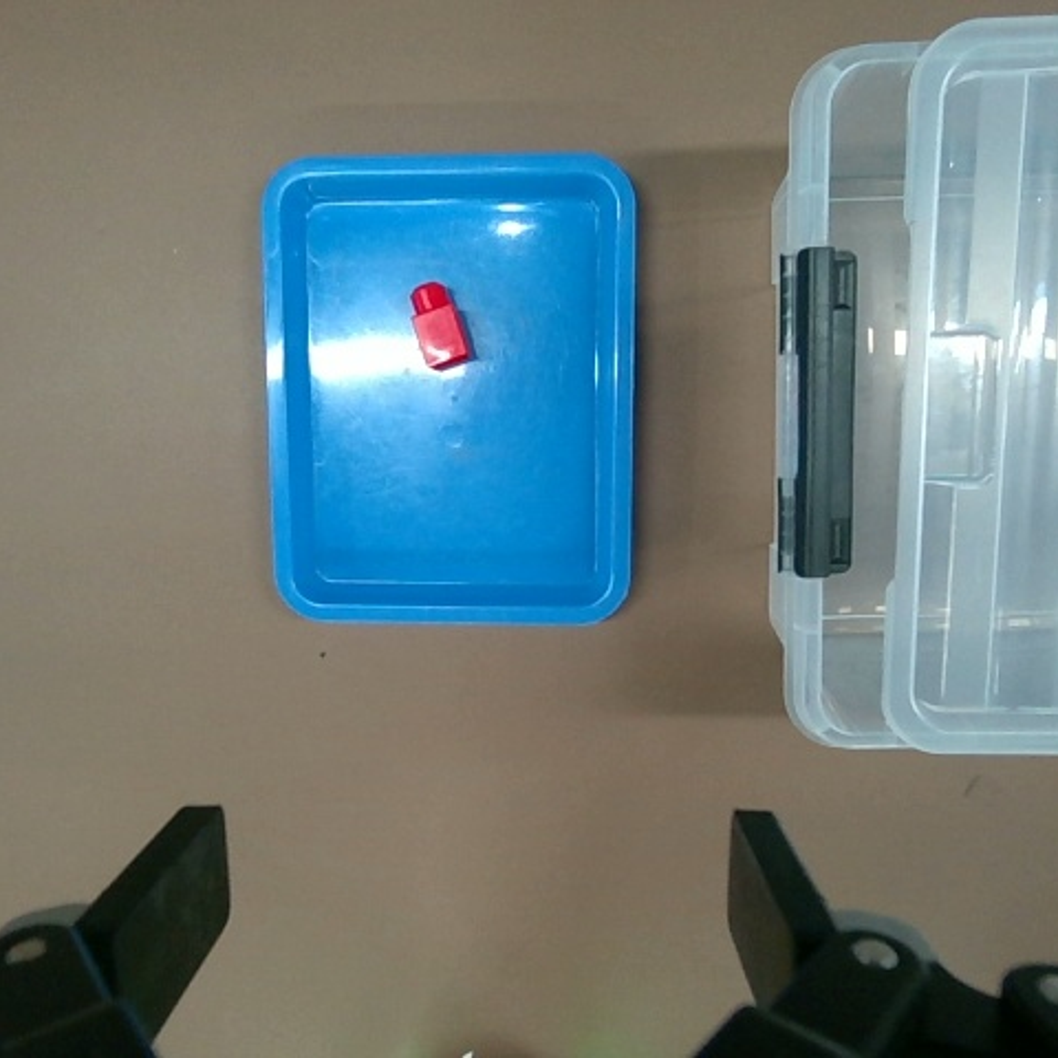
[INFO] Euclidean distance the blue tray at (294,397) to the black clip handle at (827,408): 37.7 centimeters.
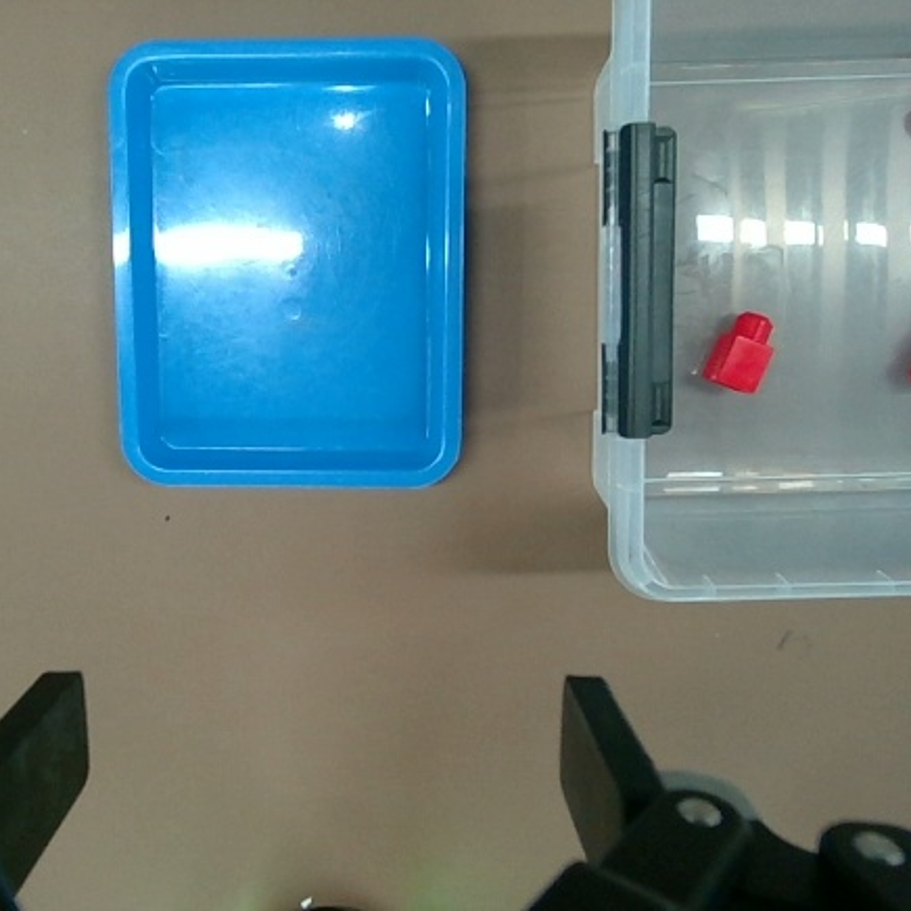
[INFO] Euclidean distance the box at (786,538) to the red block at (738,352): 14.2 centimeters.
